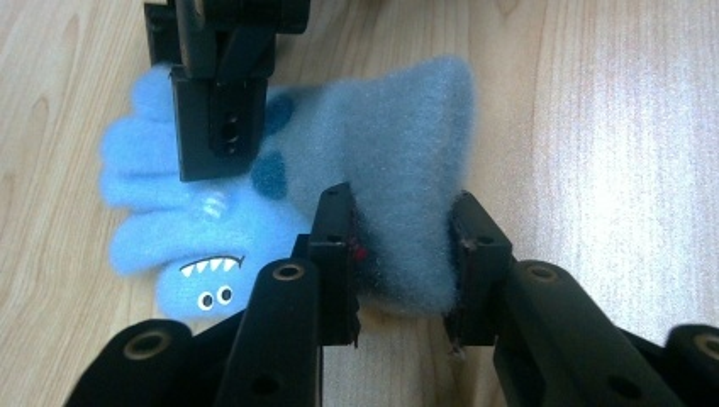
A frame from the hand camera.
The depth at point (438, 175) is 0.083m.
The estimated depth of point (384, 63) from the camera is 0.135m.
The picture puts point (640, 268) at a depth of 0.095m.
When point (87, 160) and point (172, 150) are compared by distance to the camera, the closer is point (172, 150).
By my estimate, point (19, 324) is 0.152m from the camera.
From the viewpoint of this photo, point (679, 50) is 0.107m away.
The 3D distance between point (19, 324) and point (438, 175) comes to 0.182m.
A straight line from point (87, 160) to point (384, 63) would be 0.141m long.
